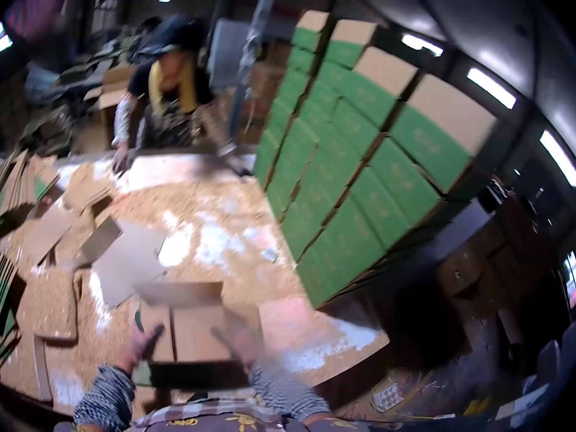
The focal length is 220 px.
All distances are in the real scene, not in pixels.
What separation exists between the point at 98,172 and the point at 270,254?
0.920 meters

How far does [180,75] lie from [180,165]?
0.456 meters

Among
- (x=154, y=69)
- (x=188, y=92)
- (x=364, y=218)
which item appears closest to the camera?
(x=364, y=218)

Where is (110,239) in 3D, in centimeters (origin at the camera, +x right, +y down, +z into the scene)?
(-63.1, 8.4, 59.7)

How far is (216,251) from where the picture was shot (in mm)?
792

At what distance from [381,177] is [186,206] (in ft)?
2.482

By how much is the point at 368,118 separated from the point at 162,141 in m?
1.054

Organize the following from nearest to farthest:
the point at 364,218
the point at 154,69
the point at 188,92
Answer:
the point at 364,218 < the point at 154,69 < the point at 188,92

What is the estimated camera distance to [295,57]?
720mm

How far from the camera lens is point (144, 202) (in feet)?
2.580

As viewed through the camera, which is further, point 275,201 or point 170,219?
point 275,201

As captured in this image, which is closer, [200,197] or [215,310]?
[215,310]

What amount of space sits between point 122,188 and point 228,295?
26.79 inches

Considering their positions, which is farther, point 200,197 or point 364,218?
point 200,197

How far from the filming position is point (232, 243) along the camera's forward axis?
2.746 ft

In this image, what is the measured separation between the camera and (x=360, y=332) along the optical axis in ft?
2.437

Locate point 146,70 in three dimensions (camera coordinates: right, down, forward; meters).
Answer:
(-0.610, -0.650, 0.663)

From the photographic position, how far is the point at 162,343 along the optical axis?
1.342ft

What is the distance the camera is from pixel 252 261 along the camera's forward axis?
815 mm

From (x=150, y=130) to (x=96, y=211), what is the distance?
55.0 cm

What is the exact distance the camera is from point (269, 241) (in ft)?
2.943

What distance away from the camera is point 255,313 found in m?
0.678

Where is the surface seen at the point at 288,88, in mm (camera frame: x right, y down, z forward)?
(7, -524, 803)
